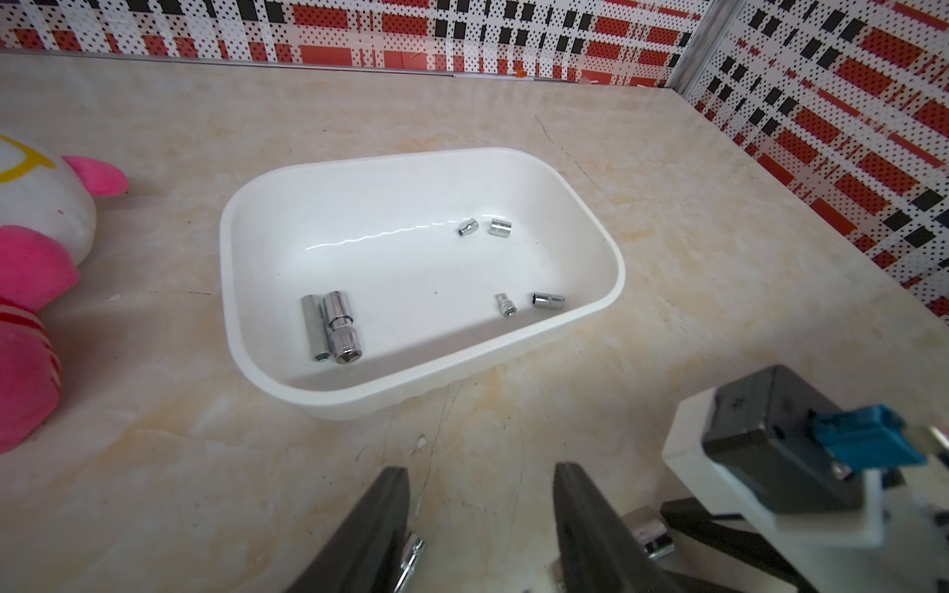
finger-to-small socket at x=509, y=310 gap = 0.183 m.
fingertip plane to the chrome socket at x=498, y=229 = 0.246 m.
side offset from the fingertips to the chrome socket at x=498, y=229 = 0.019 m to the right.
